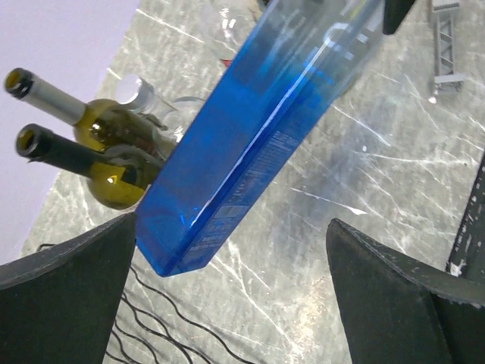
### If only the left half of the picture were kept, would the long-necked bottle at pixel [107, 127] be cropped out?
No.

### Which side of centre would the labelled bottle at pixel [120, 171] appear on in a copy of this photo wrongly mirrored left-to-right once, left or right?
Right.

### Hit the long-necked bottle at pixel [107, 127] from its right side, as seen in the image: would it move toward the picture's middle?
No.

